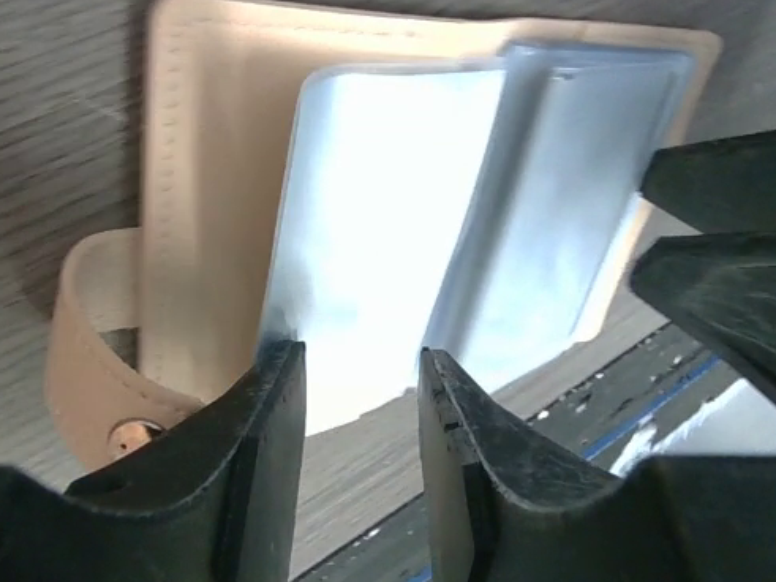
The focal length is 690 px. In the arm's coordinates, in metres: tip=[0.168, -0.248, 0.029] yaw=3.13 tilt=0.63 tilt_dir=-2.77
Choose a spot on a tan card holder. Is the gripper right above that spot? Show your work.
Tan card holder: at (166, 277)
Going straight down, the gripper lands at: (333, 329)
Gap right in the picture ≈ -0.033 m
Gap up in the picture ≈ 0.026 m
Picture right, in the arm's axes = (cos(yaw), sin(yaw)) = (cos(3.13), sin(3.13)) = (-1.000, 0.012)
Picture up, in the arm's axes = (-sin(yaw), cos(yaw)) = (-0.012, -1.000)
Move = gap right · picture right + gap up · picture up = -0.033 · (-1.000, 0.012) + 0.026 · (-0.012, -1.000) = (0.033, -0.026) m
New position = tip + move = (0.168, -0.248) + (0.033, -0.026) = (0.201, -0.274) m
Distance to move = √(0.033² + (-0.026)²) = 0.042 m
Lined up (within 0.02 m)? 0.042 ≥ 0.02, so no
